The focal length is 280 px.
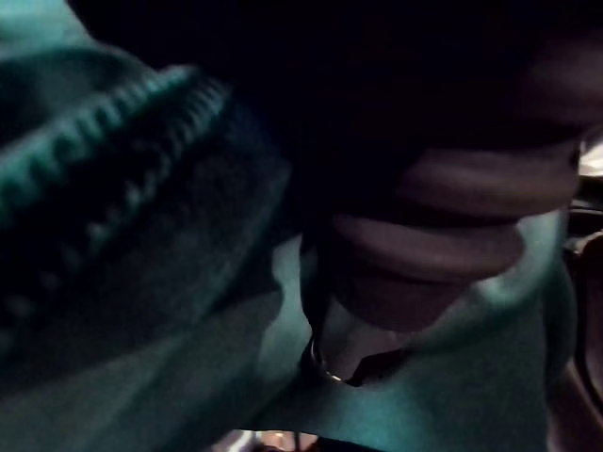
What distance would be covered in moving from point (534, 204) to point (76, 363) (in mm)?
92

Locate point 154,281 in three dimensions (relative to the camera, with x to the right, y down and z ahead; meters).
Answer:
(-0.032, 0.009, 0.059)

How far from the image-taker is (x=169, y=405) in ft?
0.21

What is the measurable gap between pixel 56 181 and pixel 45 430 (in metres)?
0.04

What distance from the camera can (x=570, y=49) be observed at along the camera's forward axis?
38 mm

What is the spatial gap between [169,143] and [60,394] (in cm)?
4.9

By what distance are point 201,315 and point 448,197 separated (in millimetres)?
59

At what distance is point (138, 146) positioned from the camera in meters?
0.05

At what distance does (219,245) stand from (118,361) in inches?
1.16

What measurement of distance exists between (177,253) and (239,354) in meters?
0.03

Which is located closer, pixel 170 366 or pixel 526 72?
pixel 526 72

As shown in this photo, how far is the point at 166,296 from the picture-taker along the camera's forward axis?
0.06 meters

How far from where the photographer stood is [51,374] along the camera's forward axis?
50 millimetres

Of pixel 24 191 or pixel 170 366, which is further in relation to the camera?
pixel 170 366

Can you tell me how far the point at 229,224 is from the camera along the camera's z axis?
6.6 centimetres

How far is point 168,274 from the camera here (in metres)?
0.06

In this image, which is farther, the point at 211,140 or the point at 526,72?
the point at 211,140

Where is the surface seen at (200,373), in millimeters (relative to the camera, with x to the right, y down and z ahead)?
(-26, 33, 69)

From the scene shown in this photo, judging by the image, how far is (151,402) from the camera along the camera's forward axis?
6.0 cm

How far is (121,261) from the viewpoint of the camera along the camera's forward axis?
0.181ft

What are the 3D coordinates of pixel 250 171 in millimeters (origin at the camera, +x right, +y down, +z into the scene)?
(-13, -15, 66)
